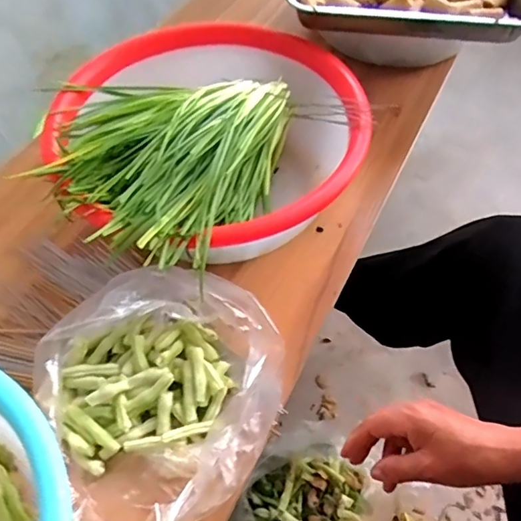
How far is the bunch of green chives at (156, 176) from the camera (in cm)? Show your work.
Edge pixels: (22, 175), (273, 175)
Real span ≈ 28.6 cm
Span in pixels = 273 − 22 = 251 px
Focal length ≈ 510 px
Distance = focal length × real span / span in pixels = 510 × 28.6 / 251 = 58.1 cm
